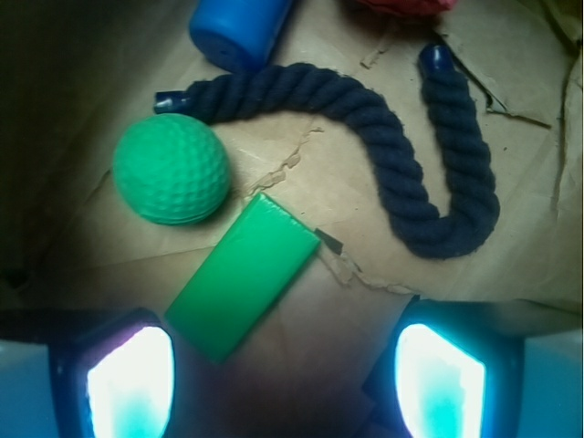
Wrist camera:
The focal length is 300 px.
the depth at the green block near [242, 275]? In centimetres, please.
11.1 centimetres
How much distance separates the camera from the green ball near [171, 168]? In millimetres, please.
95 millimetres
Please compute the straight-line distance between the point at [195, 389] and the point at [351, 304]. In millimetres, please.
75 millimetres
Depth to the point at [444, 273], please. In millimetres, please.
127 millimetres
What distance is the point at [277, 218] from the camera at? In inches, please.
4.4 inches
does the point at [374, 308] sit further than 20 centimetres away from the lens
Nope
